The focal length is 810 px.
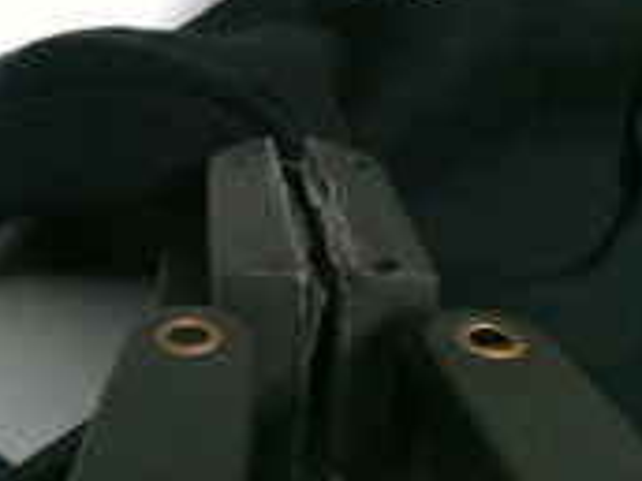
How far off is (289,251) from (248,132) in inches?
1.40

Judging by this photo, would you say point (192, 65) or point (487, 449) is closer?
point (487, 449)

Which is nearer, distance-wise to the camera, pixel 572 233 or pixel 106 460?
pixel 106 460

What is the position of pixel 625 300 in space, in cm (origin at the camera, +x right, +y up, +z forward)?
(7.0, -1.3, 20.1)

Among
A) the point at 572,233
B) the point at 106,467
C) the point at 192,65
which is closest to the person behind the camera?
the point at 106,467

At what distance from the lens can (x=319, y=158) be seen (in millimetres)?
109

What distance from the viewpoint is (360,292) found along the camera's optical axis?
0.08 metres

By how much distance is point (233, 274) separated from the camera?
0.08 m

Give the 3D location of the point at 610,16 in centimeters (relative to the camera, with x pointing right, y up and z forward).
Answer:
(6.7, 5.3, 19.6)

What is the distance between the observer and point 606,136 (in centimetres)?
20.6

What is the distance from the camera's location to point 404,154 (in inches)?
6.80

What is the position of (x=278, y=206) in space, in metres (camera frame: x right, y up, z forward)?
(-0.005, 0.004, 0.092)

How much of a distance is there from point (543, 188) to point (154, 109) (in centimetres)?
11.3

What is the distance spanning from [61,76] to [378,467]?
0.230ft

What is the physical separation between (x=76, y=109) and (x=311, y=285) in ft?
0.17

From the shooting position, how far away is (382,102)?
171 millimetres

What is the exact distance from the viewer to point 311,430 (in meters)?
0.09

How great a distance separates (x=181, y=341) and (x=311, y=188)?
0.04 metres

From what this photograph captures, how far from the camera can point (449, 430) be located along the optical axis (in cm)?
6.9

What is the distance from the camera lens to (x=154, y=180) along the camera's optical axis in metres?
0.11

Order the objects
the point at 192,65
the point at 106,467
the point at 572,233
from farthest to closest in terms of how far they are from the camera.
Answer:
the point at 572,233 > the point at 192,65 > the point at 106,467

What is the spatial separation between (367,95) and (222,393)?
4.56 inches

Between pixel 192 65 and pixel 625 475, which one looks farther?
pixel 192 65
